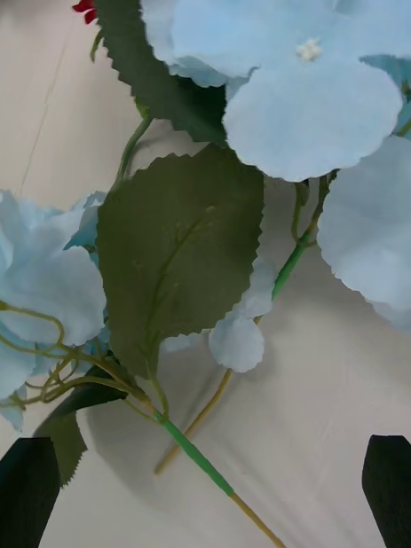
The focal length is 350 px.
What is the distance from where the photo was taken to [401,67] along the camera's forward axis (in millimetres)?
73

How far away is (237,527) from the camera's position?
7.92 inches

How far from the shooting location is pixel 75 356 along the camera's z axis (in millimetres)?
137

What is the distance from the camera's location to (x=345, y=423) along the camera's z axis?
6.84 inches

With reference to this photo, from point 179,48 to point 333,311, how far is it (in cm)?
13.6

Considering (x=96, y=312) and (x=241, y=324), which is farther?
(x=241, y=324)

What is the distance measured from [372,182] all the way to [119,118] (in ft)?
0.612

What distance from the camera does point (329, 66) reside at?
73 mm

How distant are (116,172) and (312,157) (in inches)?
7.06

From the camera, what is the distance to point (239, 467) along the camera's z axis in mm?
199

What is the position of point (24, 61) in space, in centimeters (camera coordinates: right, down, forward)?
(-13.7, -16.1, 25.9)

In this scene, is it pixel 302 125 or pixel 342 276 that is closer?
pixel 302 125

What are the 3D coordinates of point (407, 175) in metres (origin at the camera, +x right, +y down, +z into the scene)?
(0.046, -0.023, 0.080)

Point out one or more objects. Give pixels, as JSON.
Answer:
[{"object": "green-wrapped stem", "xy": [195, 457]}]

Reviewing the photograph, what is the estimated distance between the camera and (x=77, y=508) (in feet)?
0.839

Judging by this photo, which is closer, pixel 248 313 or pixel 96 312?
pixel 96 312

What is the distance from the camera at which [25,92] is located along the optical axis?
0.260m

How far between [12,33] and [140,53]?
233mm
